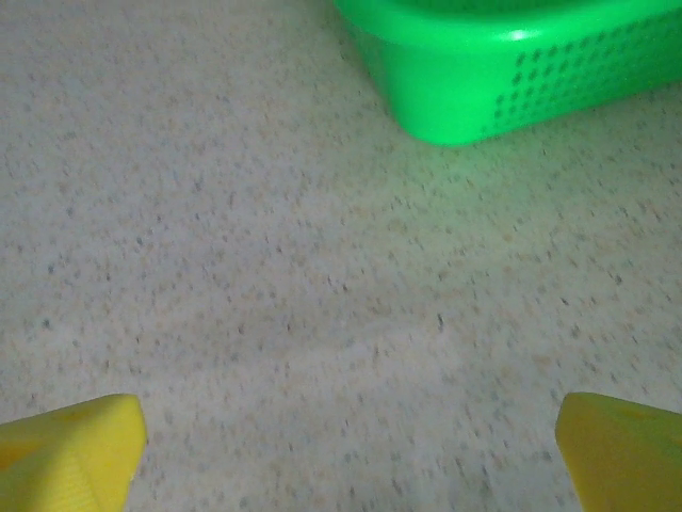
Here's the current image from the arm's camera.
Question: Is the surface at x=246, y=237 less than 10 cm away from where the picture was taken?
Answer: nope

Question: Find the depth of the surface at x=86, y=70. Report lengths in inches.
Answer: about 11.5 in

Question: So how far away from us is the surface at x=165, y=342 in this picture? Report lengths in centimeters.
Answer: about 19.5 cm

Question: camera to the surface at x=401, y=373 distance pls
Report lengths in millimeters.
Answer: about 181 mm

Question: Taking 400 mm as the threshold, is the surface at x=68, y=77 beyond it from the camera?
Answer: nope

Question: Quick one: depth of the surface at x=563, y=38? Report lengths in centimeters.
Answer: about 14.3 cm

